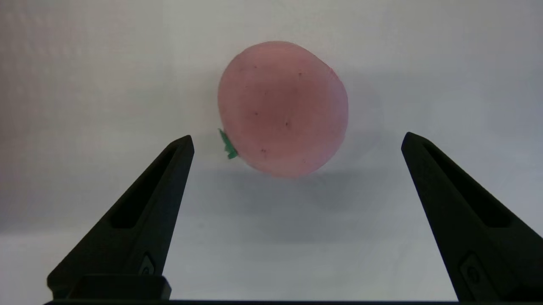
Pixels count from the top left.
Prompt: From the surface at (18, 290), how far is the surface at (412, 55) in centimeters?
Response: ~37 centimeters

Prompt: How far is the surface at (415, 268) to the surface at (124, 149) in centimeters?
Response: ~27 centimeters

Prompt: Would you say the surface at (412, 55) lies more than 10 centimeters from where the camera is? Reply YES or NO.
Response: YES

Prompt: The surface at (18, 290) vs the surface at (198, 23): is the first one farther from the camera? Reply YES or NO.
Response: YES

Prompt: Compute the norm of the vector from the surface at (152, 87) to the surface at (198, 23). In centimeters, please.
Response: ~6 centimeters

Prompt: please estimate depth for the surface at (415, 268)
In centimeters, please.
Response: ~25 centimeters

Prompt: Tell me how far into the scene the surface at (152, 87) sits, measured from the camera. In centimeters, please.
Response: ~20 centimeters

